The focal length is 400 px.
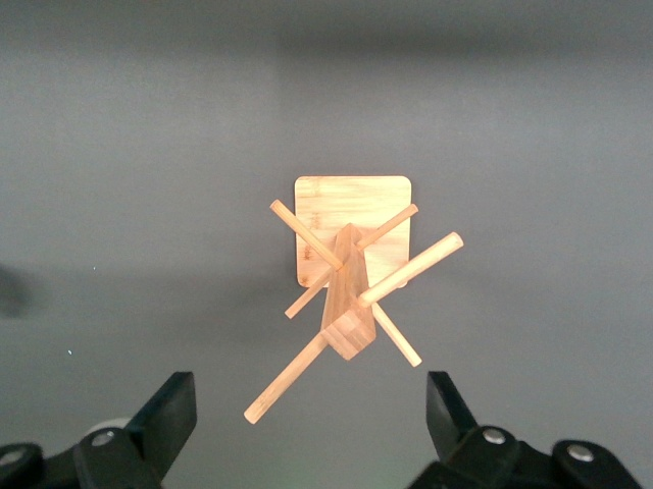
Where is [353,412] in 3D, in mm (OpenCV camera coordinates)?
(39, 268, 635)

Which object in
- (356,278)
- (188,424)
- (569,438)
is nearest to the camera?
(188,424)

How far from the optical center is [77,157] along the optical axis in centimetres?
57.3

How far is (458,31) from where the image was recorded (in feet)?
1.702

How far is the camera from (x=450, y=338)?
23.78 inches

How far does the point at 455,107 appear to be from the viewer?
0.538 meters

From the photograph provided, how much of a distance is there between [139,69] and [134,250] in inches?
10.21

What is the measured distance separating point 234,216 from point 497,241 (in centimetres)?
38.6

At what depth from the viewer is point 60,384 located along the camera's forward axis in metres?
0.647

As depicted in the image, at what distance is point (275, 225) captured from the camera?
580 millimetres

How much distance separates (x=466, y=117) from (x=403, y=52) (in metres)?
0.123

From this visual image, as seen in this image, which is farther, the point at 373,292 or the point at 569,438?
the point at 569,438

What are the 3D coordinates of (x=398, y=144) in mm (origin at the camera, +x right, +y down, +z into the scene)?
(96, -142, 550)

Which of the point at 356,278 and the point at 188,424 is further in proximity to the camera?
the point at 356,278

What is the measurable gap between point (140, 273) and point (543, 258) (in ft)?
1.983

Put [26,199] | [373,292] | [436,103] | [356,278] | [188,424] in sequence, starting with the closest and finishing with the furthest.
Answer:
[188,424] < [373,292] < [356,278] < [436,103] < [26,199]

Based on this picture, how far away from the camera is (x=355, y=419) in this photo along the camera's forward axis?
637 millimetres

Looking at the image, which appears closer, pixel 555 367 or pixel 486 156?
pixel 486 156

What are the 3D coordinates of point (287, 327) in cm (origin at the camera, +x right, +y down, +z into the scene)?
(-6.5, 12.6, 61.1)

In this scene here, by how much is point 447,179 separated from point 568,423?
0.439m

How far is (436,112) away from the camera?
1.772 ft

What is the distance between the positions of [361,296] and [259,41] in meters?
0.429

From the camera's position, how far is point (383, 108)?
1.778 ft
